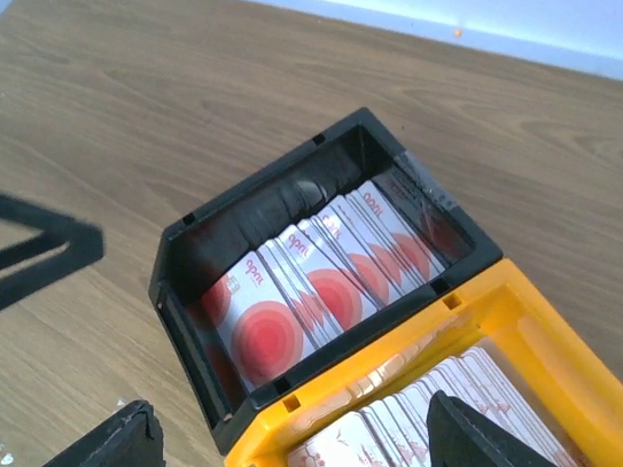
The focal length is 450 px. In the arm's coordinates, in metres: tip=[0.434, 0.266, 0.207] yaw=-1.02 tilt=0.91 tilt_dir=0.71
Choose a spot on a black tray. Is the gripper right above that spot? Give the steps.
Black tray: pixel (203, 244)
Spot straight below the gripper: (361, 456)
Gap right in the picture ≈ -0.084 m
Gap up in the picture ≈ 0.120 m
Picture right, in the arm's axes = (cos(yaw), sin(yaw)) = (cos(-1.02), sin(-1.02)) = (0.523, -0.852)
Picture up, in the arm's axes = (-sin(yaw), cos(yaw)) = (0.852, 0.523)
Move = gap right * picture right + gap up * picture up = -0.084 * (0.523, -0.852) + 0.120 * (0.852, 0.523) = (0.058, 0.134) m
Goal = tip + move = (0.434, 0.266) + (0.058, 0.134) = (0.492, 0.400) m
Length of the move = sqrt(0.058^2 + 0.134^2) = 0.146 m
Lined up (within 0.02 m)? 0.146 >= 0.02, so no
